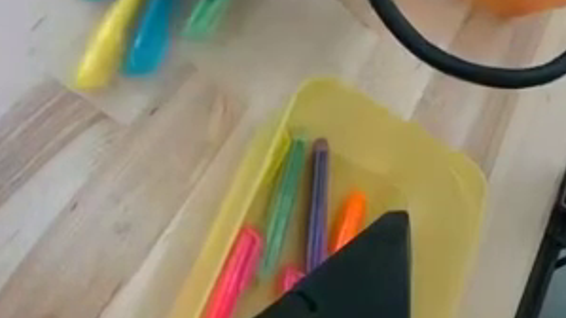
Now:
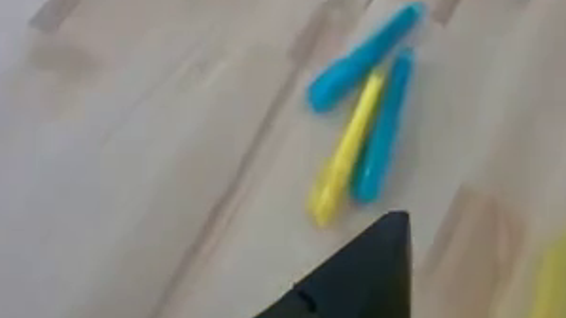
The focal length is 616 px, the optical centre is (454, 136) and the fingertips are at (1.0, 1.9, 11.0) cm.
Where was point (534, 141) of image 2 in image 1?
[269, 32]
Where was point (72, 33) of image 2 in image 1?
out of view
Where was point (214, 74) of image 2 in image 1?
out of view
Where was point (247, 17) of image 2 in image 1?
out of view
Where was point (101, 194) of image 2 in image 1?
out of view
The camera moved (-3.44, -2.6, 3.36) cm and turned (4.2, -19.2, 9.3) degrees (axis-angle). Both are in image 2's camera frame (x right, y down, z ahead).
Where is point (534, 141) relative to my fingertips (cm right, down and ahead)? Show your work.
Same point in image 1: (269, 32)
Lens distortion: small
Corrected for the turn = (269, 32) rotated by (-4.2, 19.2, -9.3) degrees = (471, 95)
Parallax in x = 471 − 534 = -63 px
Pixels from centre = 471 − 454 = 17 px
Depth = (focal length × move right − pixels from centre × move ahead) ÷ parallax = (616 × (-3.44) − 17 × 3.36) ÷ (-63) = (-2119.04 − 57.12) ÷ (-63) = -2176.16 ÷ (-63) = 34.5 cm
Right of the camera = (x − centre x) × depth ÷ focal length = (534 − 454) × 34.5 ÷ 616 = 4.5 cm
Down from the camera = (y − centre y) × depth ÷ focal length = (141 − 136) × 34.5 ÷ 616 = 0.3 cm
Offset = (right, down, depth) − fingertips = (4.5, 0.3, 34.5) − (1.0, 1.9, 11.0) = (3.5, -1.6, 23.5) cm
Would closing now pinch that exact spot? no
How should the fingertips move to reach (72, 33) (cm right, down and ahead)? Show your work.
Same point in image 1: out of view, so can't triangulate
Estimated depth ≈ 28.8 cm
Right of the camera ≈ -18.1 cm
Down from the camera ≈ -4.9 cm
Offset = (right, down, depth) − fingertips = (-18.1, -4.9, 28.8) − (1.0, 1.9, 11.0) = (-19.1, -6.8, 17.8) cm
Would closing now pinch that exact spot? no
